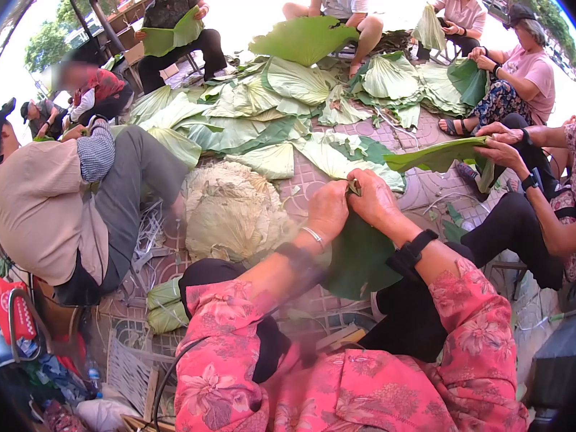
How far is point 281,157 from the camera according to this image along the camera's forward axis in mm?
913

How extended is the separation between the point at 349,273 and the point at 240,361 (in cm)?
24.8

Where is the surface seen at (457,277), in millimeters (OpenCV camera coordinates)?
(241, 90, 238)

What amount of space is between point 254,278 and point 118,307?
91.3 cm

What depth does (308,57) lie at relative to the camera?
98.7cm

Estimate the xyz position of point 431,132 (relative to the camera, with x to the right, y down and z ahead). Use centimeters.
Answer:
(71.7, -40.9, 87.5)

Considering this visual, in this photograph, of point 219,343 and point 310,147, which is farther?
point 310,147

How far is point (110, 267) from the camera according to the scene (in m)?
0.45

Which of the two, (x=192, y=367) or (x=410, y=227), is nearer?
(x=192, y=367)

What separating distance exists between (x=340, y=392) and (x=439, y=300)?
192 millimetres

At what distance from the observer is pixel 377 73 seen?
93.0 cm

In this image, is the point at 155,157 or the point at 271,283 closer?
the point at 271,283

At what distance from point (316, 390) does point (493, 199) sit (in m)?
1.05

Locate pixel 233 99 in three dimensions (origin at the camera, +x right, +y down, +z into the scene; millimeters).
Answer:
(-268, -574, 961)

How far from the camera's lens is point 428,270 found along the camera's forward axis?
274 mm

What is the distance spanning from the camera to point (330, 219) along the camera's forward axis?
1.143 ft

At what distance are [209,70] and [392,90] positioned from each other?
1.18 meters

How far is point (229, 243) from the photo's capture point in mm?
749

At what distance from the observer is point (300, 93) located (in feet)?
3.04

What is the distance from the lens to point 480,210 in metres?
0.68

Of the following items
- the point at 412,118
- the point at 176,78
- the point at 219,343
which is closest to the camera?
the point at 219,343

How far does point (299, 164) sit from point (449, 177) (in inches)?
26.89

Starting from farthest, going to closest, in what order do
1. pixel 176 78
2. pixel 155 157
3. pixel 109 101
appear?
pixel 176 78 → pixel 109 101 → pixel 155 157
